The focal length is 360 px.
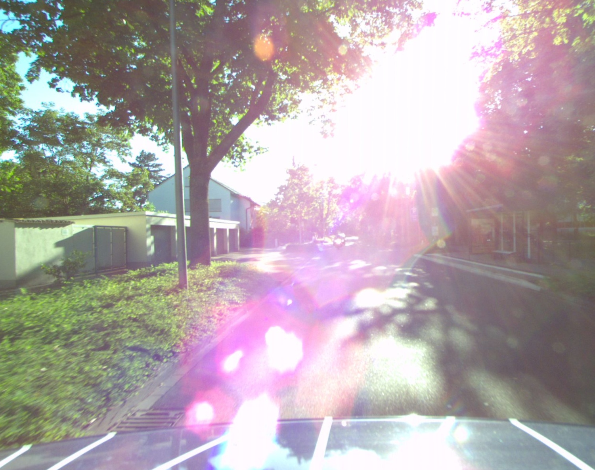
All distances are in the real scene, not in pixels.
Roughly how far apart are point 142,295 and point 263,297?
11.8ft

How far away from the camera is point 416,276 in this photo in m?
14.3

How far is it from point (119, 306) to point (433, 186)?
23.5 metres

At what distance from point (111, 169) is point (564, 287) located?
2655 centimetres

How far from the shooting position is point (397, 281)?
12.6m

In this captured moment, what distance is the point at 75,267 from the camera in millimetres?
11189

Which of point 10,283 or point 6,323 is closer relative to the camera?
point 6,323

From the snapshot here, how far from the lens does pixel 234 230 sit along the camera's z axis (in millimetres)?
30362

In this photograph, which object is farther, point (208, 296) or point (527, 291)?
point (527, 291)

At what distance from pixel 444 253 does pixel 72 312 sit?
2277cm

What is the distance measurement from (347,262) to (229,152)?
14.2m

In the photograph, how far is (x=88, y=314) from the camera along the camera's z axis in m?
5.15

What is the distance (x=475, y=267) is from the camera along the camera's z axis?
51.3ft

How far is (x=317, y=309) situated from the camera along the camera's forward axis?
800cm

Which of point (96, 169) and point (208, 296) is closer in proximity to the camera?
point (208, 296)

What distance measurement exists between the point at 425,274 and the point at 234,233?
61.6ft

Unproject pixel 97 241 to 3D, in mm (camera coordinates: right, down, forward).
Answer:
(-7506, 276, 14545)

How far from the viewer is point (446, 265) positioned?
1737 centimetres

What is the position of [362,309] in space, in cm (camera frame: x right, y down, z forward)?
(154, 171, 822)

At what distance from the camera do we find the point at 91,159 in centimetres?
2332

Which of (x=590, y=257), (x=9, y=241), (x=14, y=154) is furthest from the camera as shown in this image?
(x=14, y=154)

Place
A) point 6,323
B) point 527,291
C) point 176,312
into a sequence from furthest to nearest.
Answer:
point 527,291 > point 176,312 > point 6,323

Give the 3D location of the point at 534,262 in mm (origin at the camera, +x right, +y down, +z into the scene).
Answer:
(11554, 1327, 16422)
